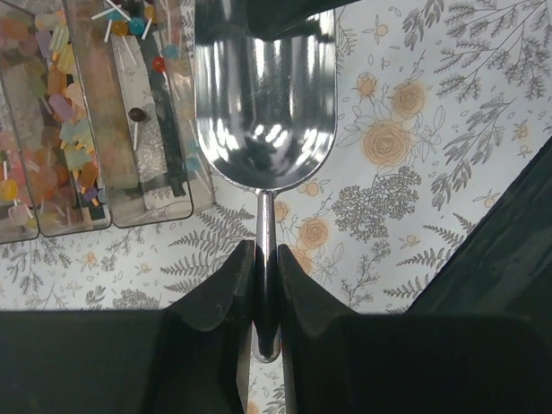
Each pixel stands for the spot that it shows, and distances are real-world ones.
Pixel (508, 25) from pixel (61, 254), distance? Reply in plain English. 49.0 centimetres or so.
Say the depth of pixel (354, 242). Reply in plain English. Pixel (354, 242) sits about 33.6 centimetres away.
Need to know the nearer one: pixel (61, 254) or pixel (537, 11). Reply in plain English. Pixel (537, 11) is nearer the lens.
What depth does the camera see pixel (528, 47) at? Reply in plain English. The camera is 29.1 centimetres from pixel (528, 47).
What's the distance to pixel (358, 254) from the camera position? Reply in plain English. 33.7 centimetres or so.
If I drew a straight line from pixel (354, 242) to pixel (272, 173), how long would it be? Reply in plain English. About 21.3 centimetres.
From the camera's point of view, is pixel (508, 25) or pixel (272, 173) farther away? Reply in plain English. Pixel (508, 25) is further away.
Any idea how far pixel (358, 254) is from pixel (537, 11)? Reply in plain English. 24.7 centimetres or so.
